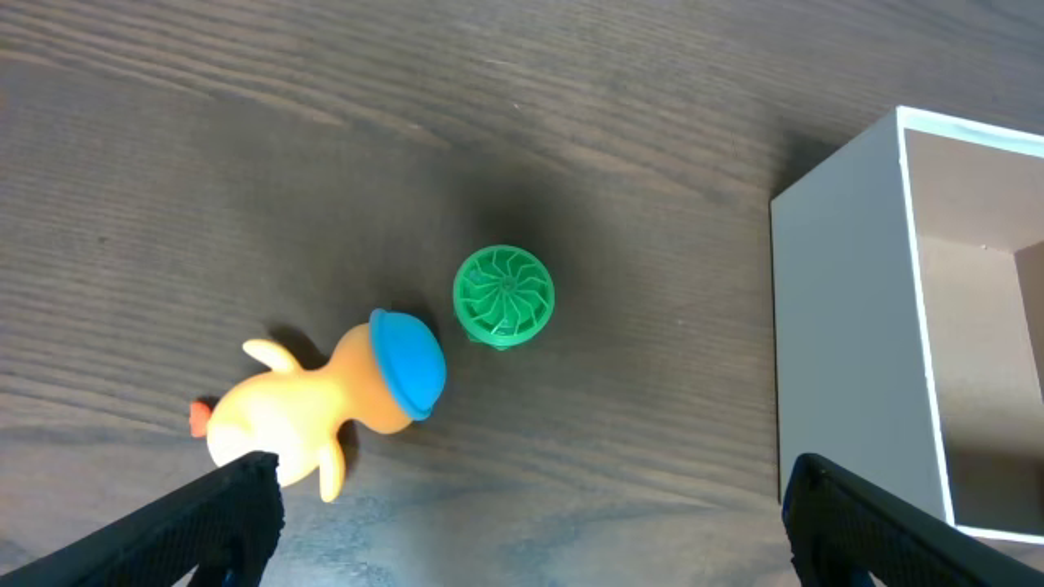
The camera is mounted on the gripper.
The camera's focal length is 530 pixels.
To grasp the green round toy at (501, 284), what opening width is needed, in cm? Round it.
roughly 5 centimetres
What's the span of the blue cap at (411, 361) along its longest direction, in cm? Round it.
roughly 5 centimetres
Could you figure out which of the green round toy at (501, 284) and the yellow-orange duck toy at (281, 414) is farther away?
the green round toy
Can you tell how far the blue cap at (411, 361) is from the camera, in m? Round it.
roughly 0.23 metres
